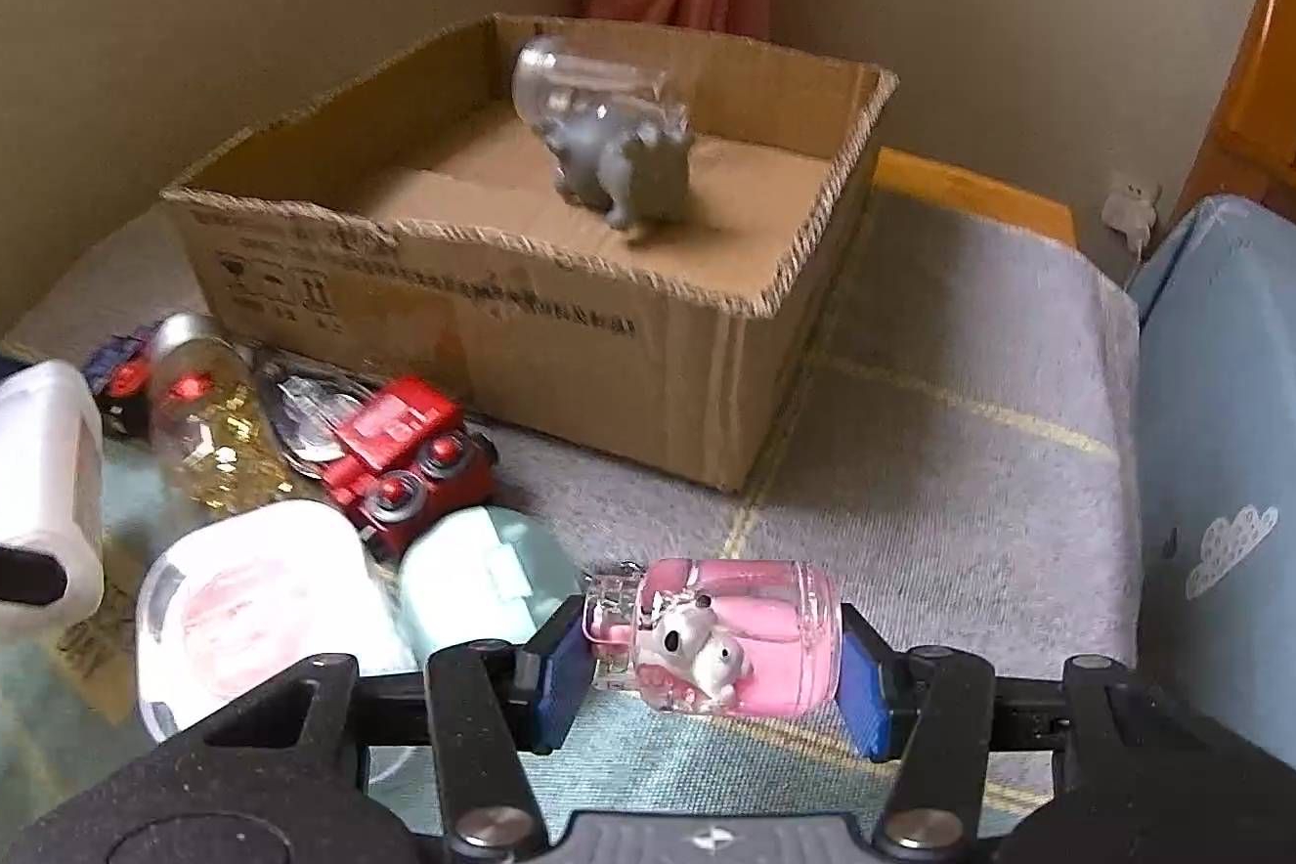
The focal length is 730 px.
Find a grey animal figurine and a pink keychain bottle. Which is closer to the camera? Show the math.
Grey animal figurine: pixel (620, 158), depth ≈ 27.8 cm
Pink keychain bottle: pixel (717, 634), depth ≈ 11.7 cm
Comparison: 11.7 < 27.8
Closer to the camera: pink keychain bottle
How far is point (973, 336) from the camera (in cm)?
31.0
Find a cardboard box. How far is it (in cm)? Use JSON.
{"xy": [392, 229], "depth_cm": 19.6}
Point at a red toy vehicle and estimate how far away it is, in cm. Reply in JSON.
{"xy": [408, 467], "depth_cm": 20.9}
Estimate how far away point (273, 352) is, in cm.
26.0
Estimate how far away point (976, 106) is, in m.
1.019
